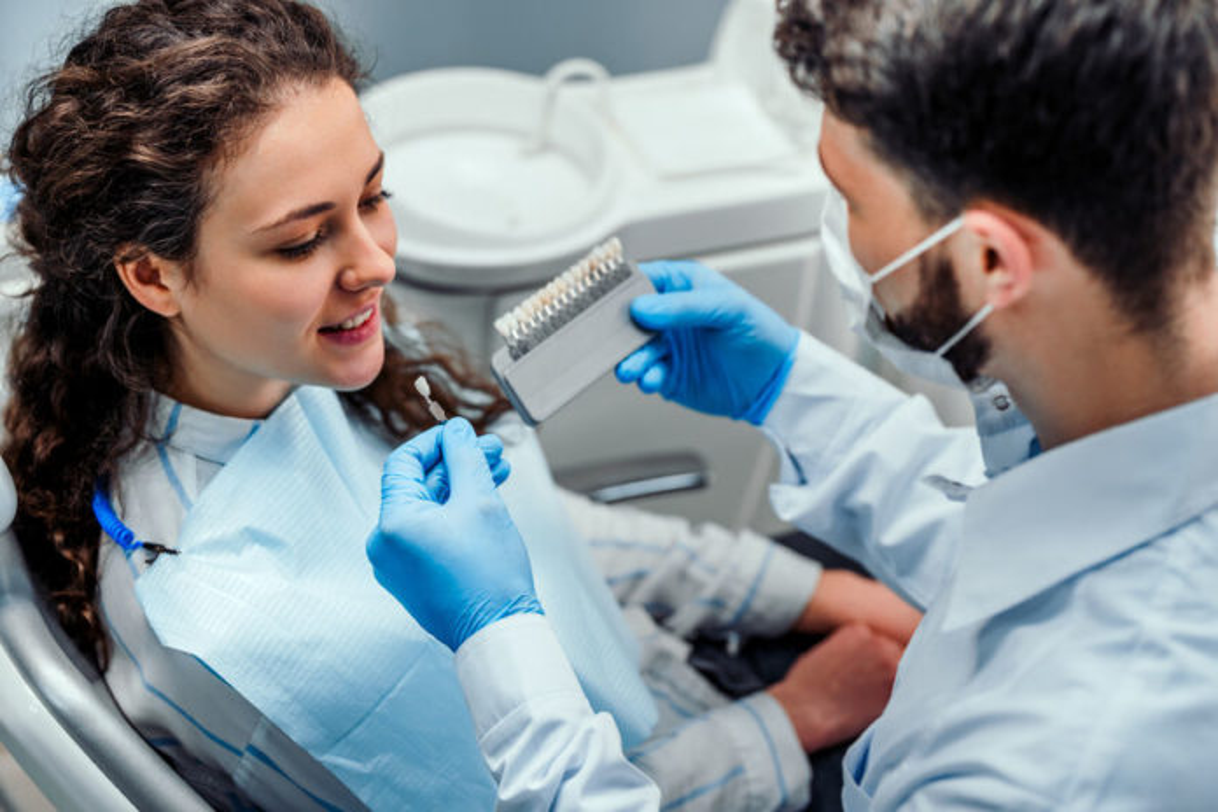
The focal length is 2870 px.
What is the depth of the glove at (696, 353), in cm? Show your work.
Opposite edges: (630, 309), (796, 353)
Actual size ~ 11.1 cm
Size in pixels = sqrt((796 - 630)**2 + (353 - 309)**2) = 172 px
Distance from the camera = focal length * actual size / size in pixels = 2870 * 11.1 / 172 = 185.2 cm
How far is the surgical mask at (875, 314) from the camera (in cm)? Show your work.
Opposite edges: (958, 216), (957, 389)
Actual size ~ 10.5 cm
Size in pixels = sqrt((958 - 957)**2 + (389 - 216)**2) = 173 px
Distance from the camera = focal length * actual size / size in pixels = 2870 * 10.5 / 173 = 174.2 cm
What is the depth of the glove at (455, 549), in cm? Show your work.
Opposite edges: (420, 434), (468, 640)
Actual size ~ 13.2 cm
Size in pixels = sqrt((468 - 420)**2 + (640 - 434)**2) = 212 px
Distance from the camera = focal length * actual size / size in pixels = 2870 * 13.2 / 212 = 178.7 cm
